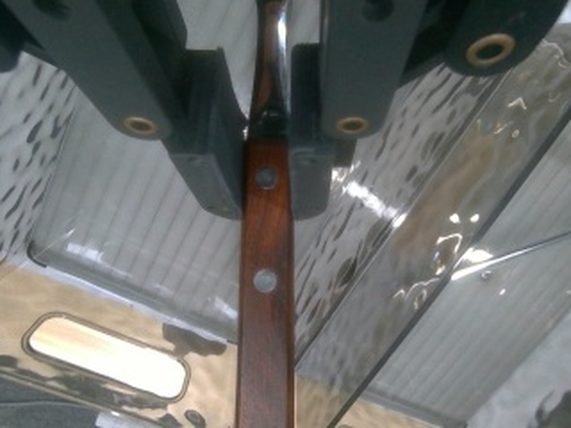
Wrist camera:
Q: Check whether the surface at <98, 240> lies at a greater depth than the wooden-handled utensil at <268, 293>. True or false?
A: true
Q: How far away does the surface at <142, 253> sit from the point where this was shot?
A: approximately 0.240 m
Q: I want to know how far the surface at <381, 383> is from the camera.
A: approximately 0.282 m
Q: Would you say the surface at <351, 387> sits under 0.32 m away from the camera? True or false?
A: true
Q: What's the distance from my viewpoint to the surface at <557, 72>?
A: approximately 0.149 m
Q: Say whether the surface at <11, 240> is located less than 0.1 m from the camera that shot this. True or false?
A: false
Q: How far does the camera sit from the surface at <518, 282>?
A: approximately 0.249 m
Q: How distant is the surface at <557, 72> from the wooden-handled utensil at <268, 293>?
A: approximately 0.149 m
